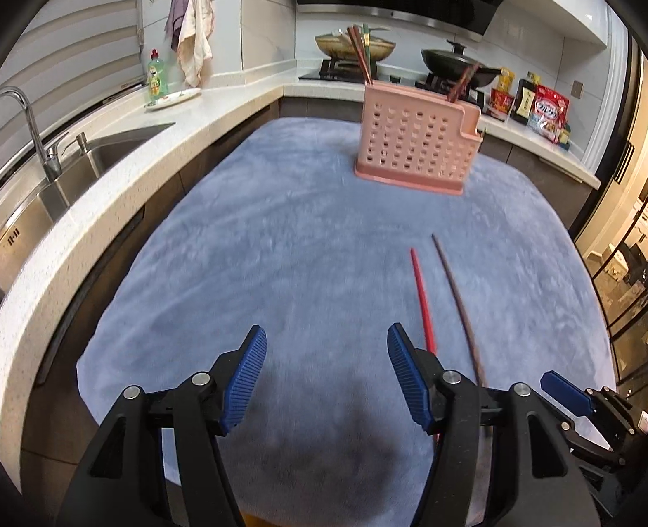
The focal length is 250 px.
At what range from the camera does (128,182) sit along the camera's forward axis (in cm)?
25.7

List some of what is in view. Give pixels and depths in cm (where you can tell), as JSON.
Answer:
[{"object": "blue-grey cloth", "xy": [283, 249], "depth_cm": 26.6}, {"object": "brown chopstick", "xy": [459, 301], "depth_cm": 23.6}, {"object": "red chopstick", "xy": [422, 299], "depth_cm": 23.4}, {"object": "pink perforated holder", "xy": [415, 140], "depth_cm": 31.0}, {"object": "steel sink", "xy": [80, 173]}, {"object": "white counter", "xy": [118, 167], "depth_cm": 29.1}]

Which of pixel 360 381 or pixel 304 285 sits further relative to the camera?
pixel 304 285

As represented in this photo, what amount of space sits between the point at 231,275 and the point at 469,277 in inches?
10.17

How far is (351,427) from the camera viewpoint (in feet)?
0.524

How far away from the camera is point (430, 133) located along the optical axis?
0.970 ft

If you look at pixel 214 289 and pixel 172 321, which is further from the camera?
pixel 214 289

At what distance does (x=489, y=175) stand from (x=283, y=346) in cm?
52.6

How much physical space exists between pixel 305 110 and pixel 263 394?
0.805 metres

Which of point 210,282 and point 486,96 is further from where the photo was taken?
point 486,96

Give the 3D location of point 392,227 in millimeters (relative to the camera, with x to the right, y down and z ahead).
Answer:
(83, -44, 301)

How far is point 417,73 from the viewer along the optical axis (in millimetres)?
931

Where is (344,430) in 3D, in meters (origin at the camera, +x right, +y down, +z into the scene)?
(0.015, 0.124, 0.158)

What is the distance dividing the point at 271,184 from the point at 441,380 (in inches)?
13.06

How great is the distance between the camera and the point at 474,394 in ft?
0.203

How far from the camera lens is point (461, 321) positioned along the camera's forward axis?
0.221m

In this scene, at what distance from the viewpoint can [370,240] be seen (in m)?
0.283

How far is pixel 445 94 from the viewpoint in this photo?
2.412 ft
